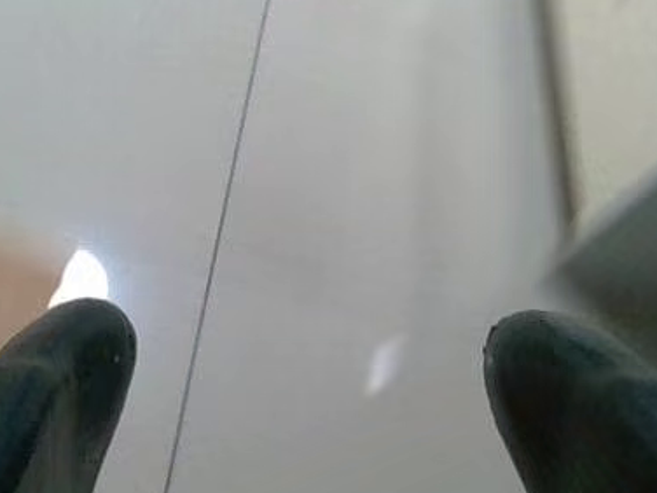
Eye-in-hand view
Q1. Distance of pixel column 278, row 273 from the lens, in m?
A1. 0.871

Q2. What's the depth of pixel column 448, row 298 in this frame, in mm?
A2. 926

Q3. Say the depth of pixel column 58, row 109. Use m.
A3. 0.871

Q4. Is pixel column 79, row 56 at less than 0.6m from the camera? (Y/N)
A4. N

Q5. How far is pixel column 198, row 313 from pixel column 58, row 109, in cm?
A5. 31.9

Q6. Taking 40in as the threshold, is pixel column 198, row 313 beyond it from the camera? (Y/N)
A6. N

